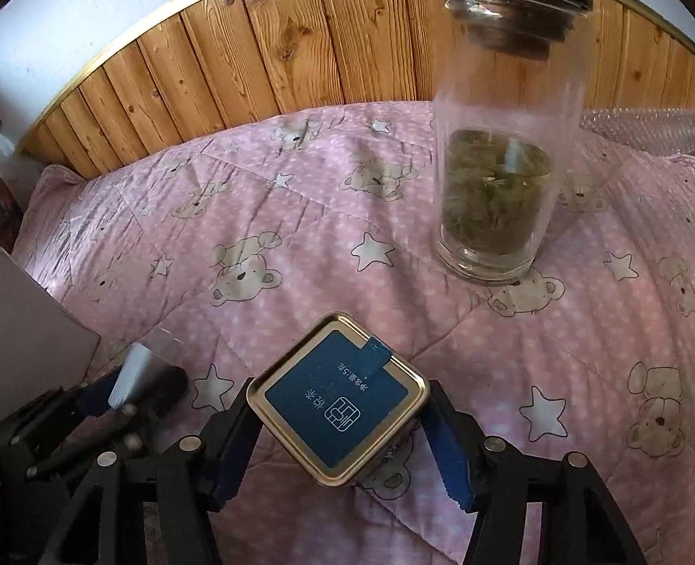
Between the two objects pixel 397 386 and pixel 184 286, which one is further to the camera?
pixel 184 286

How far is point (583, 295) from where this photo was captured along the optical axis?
0.135 metres

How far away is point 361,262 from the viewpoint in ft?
0.605

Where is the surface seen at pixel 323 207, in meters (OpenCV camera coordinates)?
(-0.018, -0.057, 0.227)

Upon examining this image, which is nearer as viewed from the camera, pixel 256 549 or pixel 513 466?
pixel 513 466

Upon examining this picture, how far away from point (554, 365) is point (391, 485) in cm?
9.5

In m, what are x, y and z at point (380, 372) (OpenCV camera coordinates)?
(0.011, 0.029, 0.093)

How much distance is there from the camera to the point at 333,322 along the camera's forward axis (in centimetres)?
10.4

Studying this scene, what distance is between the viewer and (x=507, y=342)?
13.3cm

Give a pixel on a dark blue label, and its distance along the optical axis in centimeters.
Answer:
[338,396], 9.0 centimeters

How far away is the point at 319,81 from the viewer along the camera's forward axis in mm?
299

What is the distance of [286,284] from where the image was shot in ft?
0.617

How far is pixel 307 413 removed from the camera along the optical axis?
0.285 feet

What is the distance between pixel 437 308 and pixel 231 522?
15.4 centimetres

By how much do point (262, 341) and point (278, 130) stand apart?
0.264 metres

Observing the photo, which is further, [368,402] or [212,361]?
[212,361]

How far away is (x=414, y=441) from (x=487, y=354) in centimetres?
5.4

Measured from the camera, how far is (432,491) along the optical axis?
0.330ft
